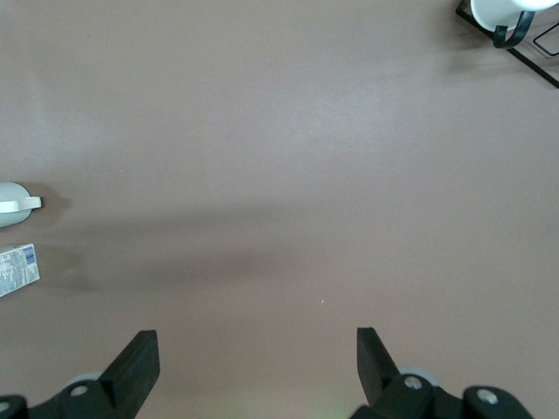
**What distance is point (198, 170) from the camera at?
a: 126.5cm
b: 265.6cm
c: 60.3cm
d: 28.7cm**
c

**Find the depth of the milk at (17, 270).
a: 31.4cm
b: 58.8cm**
b

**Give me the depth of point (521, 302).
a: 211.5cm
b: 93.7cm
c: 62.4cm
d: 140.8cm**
c

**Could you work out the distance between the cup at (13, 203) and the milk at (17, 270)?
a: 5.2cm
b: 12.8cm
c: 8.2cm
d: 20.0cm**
b

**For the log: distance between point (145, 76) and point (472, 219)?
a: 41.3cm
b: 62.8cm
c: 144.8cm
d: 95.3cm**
b

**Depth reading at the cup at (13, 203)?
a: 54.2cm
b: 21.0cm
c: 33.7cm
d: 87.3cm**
a

